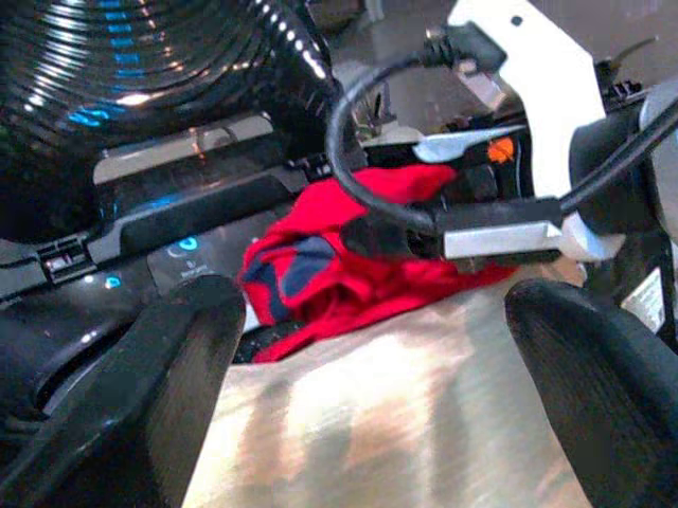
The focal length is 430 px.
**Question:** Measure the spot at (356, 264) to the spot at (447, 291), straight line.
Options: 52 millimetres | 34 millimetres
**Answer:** 52 millimetres

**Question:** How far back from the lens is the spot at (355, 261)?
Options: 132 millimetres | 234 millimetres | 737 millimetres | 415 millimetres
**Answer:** 234 millimetres

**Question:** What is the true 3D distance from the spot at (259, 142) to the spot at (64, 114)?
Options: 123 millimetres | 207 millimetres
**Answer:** 207 millimetres

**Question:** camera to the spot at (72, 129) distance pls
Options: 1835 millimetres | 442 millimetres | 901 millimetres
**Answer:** 442 millimetres

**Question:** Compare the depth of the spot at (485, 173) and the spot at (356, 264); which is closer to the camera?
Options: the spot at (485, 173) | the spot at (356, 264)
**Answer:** the spot at (485, 173)

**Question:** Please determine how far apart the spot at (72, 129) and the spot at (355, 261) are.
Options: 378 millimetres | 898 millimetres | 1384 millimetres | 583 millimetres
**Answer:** 378 millimetres

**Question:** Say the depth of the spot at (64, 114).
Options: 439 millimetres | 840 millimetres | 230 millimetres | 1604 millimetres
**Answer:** 439 millimetres

